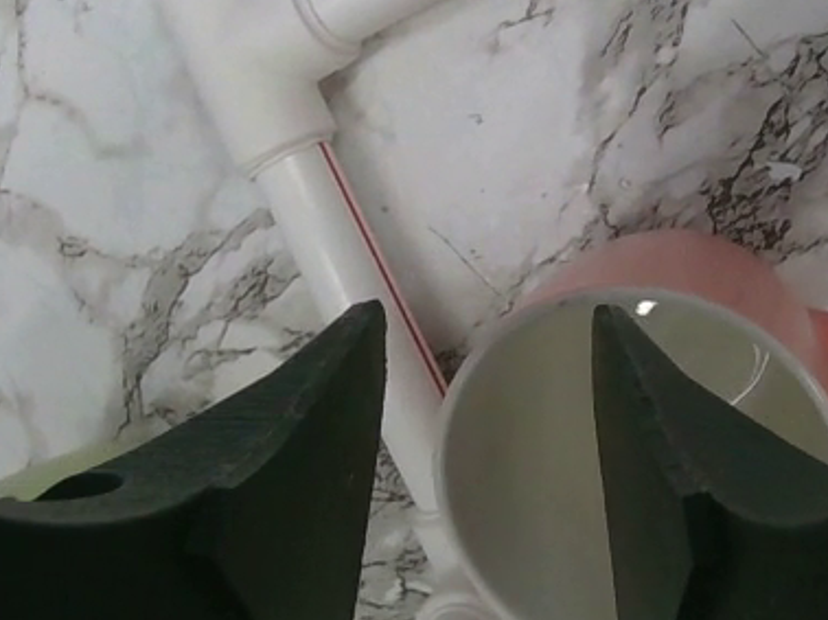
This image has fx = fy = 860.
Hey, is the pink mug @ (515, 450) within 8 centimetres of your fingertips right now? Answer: yes
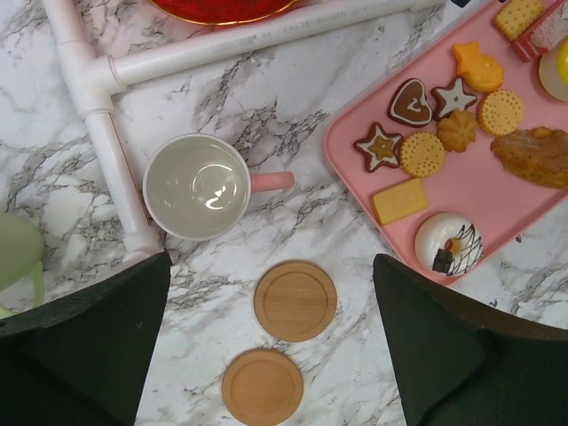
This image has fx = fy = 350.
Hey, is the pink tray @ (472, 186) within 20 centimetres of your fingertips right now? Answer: no
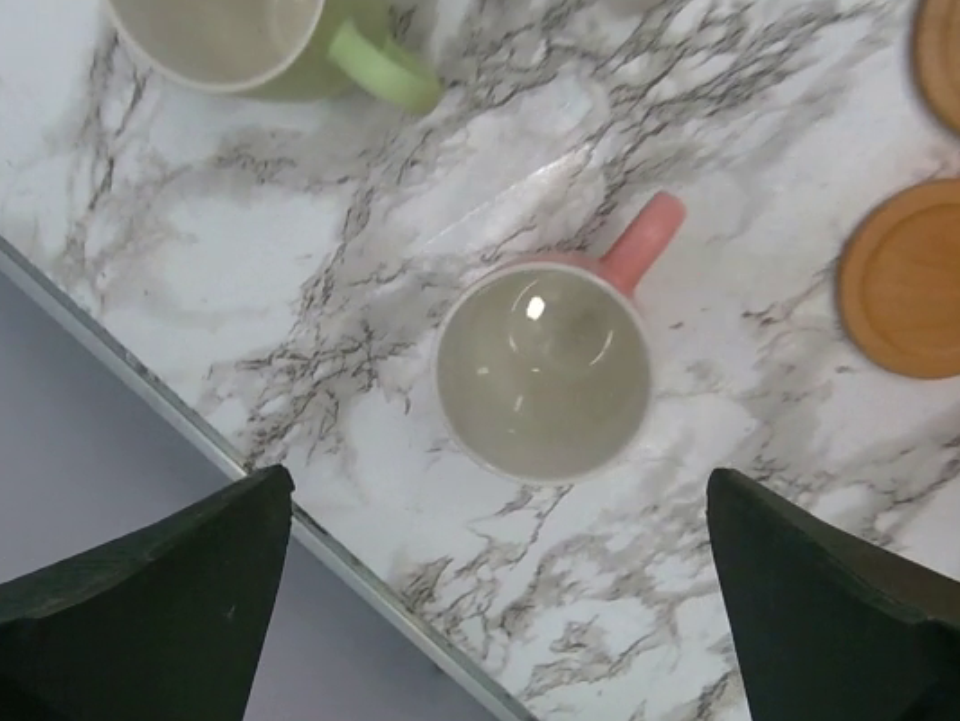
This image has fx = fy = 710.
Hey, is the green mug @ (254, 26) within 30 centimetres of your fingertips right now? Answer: yes
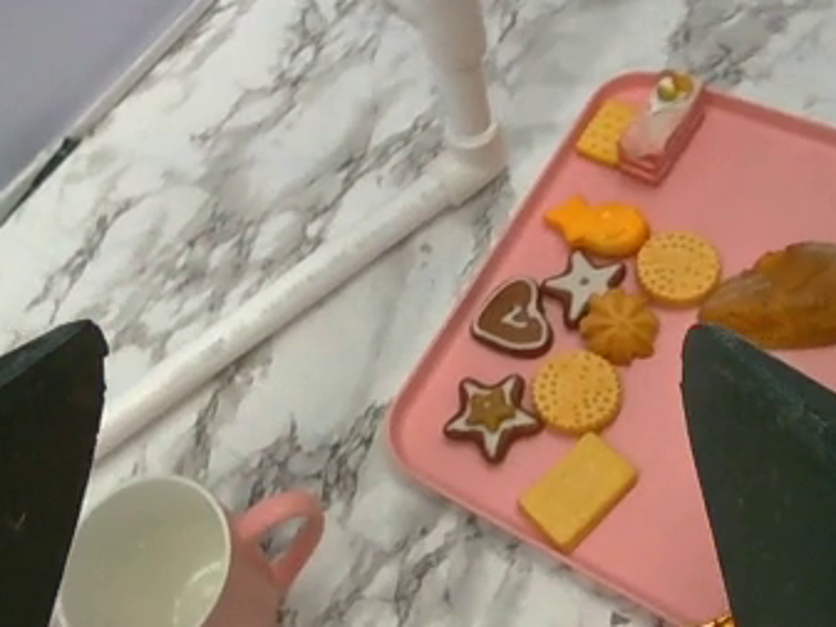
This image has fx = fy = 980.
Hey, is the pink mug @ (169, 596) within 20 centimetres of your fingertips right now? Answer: no
